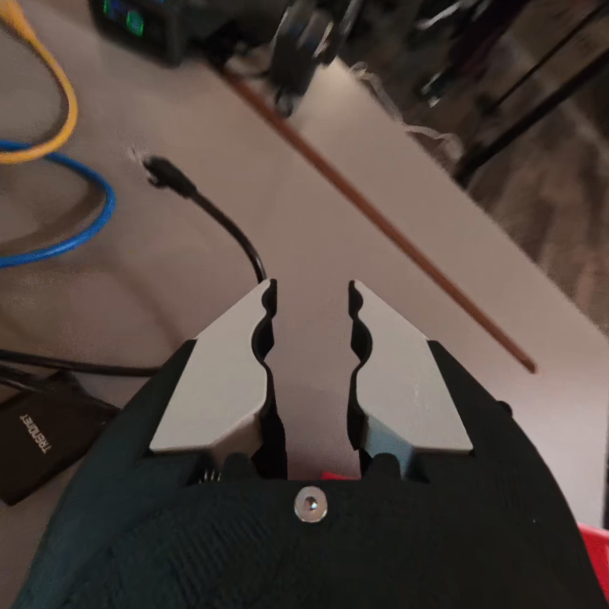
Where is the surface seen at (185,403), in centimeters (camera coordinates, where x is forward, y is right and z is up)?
(7.4, -3.0, -2.6)

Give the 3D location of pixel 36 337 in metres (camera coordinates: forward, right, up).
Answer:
(0.196, -0.179, -0.023)

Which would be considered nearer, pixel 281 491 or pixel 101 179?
pixel 281 491

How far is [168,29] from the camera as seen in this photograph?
10.29 inches

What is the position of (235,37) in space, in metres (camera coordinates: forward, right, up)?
(0.338, -0.080, 0.311)

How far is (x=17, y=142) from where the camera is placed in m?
0.225

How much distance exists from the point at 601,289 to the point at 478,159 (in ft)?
4.275

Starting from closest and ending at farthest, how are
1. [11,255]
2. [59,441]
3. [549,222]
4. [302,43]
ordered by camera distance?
1. [59,441]
2. [11,255]
3. [302,43]
4. [549,222]

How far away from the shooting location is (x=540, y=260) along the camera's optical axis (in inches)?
66.93

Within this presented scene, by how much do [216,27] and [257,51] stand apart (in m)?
0.047

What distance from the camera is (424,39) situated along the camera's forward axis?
1897mm

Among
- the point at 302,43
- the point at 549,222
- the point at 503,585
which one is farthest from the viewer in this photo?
the point at 549,222

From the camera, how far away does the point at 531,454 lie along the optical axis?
59mm

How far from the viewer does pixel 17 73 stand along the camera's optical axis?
241 millimetres

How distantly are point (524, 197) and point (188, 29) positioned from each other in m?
2.257

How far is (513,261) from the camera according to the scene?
420 millimetres

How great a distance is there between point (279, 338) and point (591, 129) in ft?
13.129

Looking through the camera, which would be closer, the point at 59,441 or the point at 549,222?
the point at 59,441

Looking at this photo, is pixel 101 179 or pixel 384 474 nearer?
pixel 384 474

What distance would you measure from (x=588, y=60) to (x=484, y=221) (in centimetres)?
356.3

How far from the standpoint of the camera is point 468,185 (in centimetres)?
164.5

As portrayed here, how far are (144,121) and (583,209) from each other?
9.871ft

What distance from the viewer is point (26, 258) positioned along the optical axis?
192 millimetres
